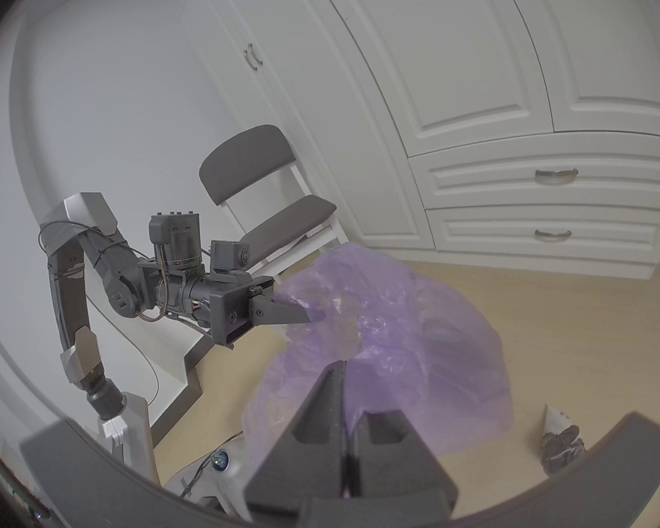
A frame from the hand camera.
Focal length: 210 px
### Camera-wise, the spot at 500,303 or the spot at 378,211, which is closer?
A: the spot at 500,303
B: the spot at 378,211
A: the spot at 500,303

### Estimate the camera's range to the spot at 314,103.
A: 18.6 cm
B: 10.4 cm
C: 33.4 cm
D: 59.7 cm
D: 59.7 cm

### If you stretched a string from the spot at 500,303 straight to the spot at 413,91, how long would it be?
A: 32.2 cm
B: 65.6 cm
B: 65.6 cm

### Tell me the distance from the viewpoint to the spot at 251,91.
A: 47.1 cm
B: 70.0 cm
B: 70.0 cm

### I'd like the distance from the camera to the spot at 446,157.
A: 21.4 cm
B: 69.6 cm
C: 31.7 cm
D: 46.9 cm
D: 46.9 cm

